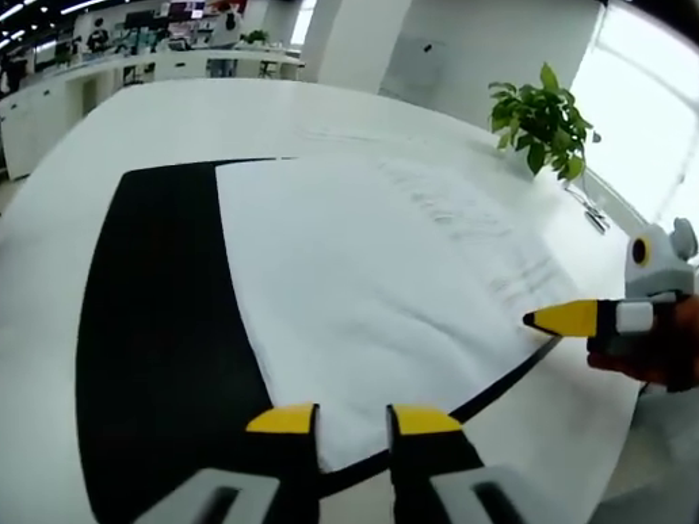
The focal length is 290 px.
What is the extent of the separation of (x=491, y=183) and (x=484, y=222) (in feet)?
0.822

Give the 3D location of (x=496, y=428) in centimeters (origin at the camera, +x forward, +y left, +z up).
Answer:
(14.2, -9.4, -10.5)

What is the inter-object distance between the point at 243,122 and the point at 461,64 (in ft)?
9.666

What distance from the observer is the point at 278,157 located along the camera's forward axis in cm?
32.6

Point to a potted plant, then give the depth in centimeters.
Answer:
(541,119), 63.3 centimeters

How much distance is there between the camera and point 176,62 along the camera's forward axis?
138.8cm

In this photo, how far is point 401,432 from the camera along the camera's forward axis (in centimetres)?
8.5

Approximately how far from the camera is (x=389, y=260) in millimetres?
222

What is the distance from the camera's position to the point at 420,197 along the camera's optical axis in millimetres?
323

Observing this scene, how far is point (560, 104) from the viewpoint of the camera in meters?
0.596

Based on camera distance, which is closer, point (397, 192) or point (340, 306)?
point (340, 306)

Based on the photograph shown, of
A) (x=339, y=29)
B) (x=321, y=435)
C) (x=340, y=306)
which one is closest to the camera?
(x=321, y=435)

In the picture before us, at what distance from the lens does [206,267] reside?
17.6cm

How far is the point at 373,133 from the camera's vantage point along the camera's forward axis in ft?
1.697

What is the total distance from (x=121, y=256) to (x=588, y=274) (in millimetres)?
617

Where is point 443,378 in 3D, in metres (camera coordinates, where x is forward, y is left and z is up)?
(0.154, -0.056, -0.069)

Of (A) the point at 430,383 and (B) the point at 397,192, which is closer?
(A) the point at 430,383

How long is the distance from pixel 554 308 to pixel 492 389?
7.4cm
